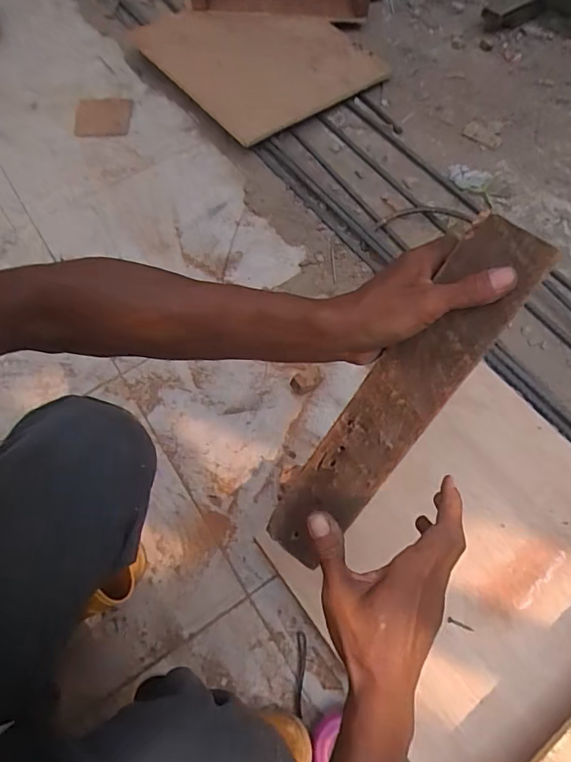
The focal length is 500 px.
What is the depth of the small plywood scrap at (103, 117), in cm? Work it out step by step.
Edge pixels: (75, 117), (131, 116)
True size: about 12.5 cm
Size in the image = sqrt((131 - 75)^2 + (117 - 116)^2) = 56 px
Depth = focal length * true size / size in the image = 500 * 12.5 / 56 = 111.6 cm
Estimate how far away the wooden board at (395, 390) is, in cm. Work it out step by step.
Edge pixels: (524, 230), (281, 547)
True size: about 31.4 cm
Size in the image = sqrt((524 - 281)^2 + (547 - 230)^2) = 399 px
Depth = focal length * true size / size in the image = 500 * 31.4 / 399 = 39.3 cm
